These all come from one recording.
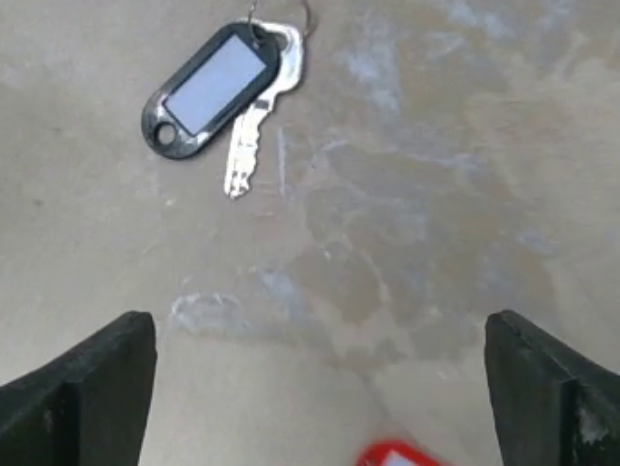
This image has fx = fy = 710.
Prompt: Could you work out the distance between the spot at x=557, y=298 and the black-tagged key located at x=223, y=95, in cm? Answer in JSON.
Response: {"estimate_cm": 11.8}

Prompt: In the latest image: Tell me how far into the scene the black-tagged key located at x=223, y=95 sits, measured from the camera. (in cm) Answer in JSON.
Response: {"estimate_cm": 21.5}

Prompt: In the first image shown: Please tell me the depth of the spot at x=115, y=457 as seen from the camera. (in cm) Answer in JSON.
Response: {"estimate_cm": 12.0}

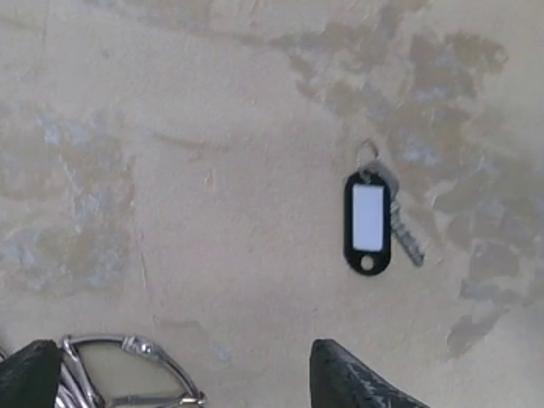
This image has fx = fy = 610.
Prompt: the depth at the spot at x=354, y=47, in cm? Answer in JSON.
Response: {"estimate_cm": 31.5}

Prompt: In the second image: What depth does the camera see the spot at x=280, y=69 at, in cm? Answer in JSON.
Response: {"estimate_cm": 29.7}

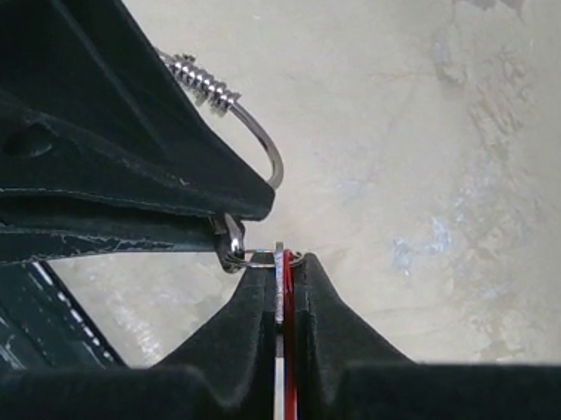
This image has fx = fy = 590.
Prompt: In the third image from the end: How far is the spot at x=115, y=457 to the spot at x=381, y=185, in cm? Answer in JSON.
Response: {"estimate_cm": 12.2}

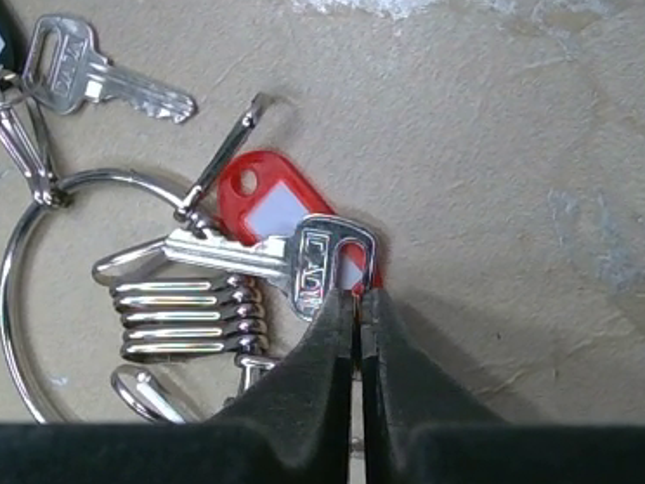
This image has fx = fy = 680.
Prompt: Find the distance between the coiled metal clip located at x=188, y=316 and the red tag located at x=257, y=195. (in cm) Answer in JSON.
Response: {"estimate_cm": 3.7}

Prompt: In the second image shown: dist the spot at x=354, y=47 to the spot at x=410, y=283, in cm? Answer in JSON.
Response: {"estimate_cm": 12.1}

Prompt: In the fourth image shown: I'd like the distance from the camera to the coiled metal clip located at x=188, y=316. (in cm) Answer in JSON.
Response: {"estimate_cm": 17.5}

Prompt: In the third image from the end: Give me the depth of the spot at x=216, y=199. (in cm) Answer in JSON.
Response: {"estimate_cm": 26.5}

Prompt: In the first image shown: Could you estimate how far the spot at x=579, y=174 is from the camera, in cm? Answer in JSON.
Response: {"estimate_cm": 21.4}

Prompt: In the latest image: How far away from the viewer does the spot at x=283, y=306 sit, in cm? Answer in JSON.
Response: {"estimate_cm": 16.7}

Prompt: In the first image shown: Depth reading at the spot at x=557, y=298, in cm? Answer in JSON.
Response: {"estimate_cm": 21.4}

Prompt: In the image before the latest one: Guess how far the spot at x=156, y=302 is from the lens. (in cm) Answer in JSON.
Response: {"estimate_cm": 48.2}

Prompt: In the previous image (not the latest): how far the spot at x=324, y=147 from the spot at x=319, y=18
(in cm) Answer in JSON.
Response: {"estimate_cm": 10.2}

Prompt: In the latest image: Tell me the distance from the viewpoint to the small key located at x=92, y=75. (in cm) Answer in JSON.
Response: {"estimate_cm": 18.0}

